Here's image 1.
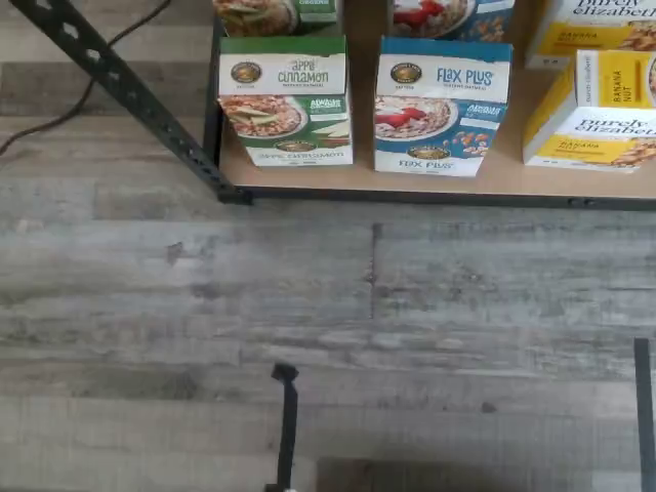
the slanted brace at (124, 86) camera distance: 501 mm
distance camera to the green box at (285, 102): 596 mm
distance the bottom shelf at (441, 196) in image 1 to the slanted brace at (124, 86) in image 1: 431 mm
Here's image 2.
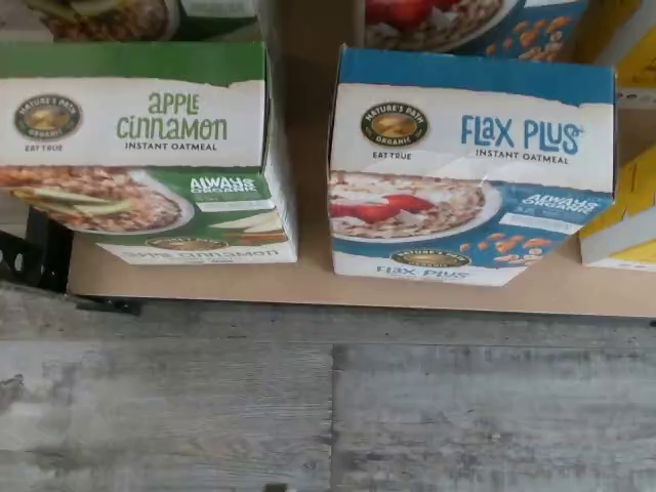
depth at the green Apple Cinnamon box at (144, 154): 271 mm
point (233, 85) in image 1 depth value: 597 mm
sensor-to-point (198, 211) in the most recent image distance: 314 mm
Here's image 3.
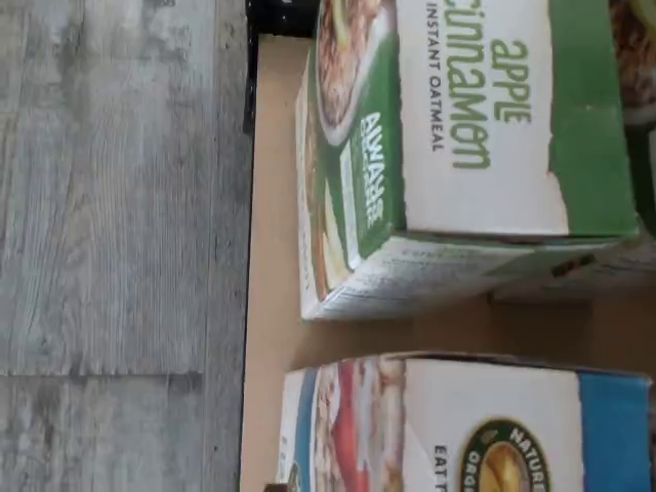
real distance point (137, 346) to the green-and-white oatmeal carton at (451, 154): 308 mm
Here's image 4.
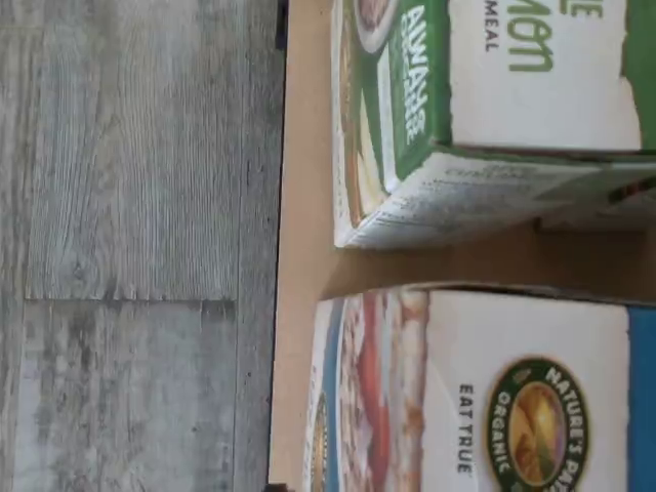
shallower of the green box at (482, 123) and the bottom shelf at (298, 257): the green box
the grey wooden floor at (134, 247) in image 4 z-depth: 398 mm
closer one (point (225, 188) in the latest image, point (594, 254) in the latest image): point (594, 254) in the latest image
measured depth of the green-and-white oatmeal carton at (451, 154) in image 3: 152 mm
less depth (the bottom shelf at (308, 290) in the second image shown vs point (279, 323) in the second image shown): the bottom shelf at (308, 290) in the second image shown
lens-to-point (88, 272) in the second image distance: 469 mm
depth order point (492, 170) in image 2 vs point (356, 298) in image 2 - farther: point (356, 298) in image 2
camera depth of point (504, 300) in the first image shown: 825 mm
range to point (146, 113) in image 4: 408 mm
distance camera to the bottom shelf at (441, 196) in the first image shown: 798 mm
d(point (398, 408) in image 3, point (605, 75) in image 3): 103 mm
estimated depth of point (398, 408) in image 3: 136 mm
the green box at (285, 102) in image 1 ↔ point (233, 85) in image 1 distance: 53 mm
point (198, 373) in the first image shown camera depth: 845 mm
